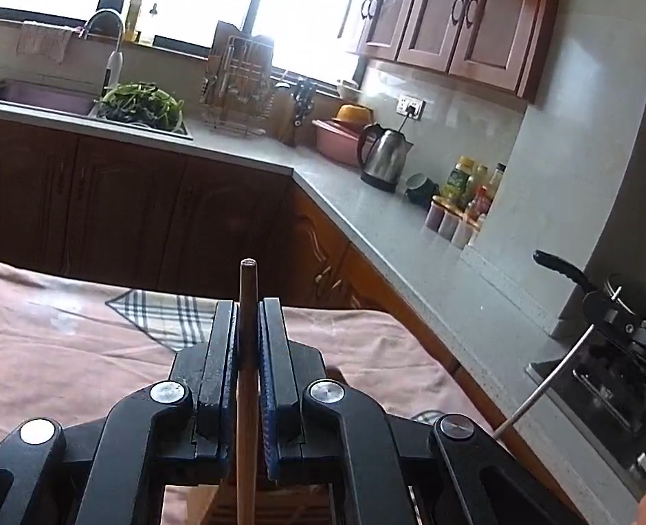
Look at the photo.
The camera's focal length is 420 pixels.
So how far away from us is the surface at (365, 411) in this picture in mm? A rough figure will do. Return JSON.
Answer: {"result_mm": 76}
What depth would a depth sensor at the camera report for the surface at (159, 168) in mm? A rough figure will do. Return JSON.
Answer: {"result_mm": 1233}
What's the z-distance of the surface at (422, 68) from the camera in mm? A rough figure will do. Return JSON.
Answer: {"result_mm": 1270}
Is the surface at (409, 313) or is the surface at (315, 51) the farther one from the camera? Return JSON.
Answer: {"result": "surface at (315, 51)"}
